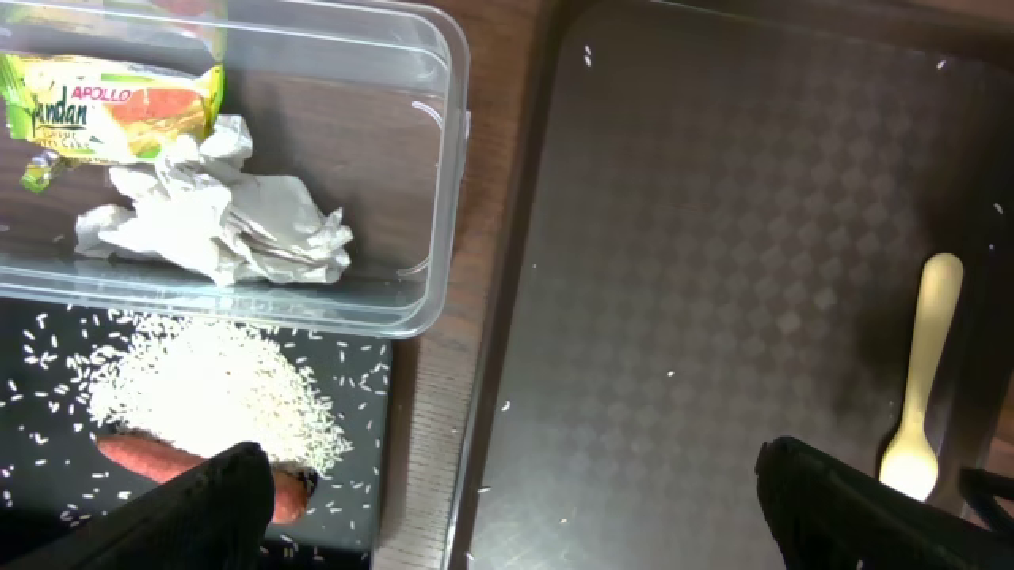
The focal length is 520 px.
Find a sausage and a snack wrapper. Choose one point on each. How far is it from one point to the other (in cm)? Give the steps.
Sausage: pixel (138, 453), depth ≈ 31.0 cm
Snack wrapper: pixel (100, 110), depth ≈ 27.7 cm
Offset across the image ≈ 19.8 cm
Depth offset = 31.0 - 27.7 = 3.3 cm
Distance = sqrt(offset across the image^2 + depth offset^2) = sqrt(19.8^2 + 3.3^2) = 20.1 cm
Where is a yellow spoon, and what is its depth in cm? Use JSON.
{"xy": [907, 467], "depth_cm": 30.6}
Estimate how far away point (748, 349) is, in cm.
30.8
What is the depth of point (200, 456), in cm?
31.5
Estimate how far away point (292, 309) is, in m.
0.270
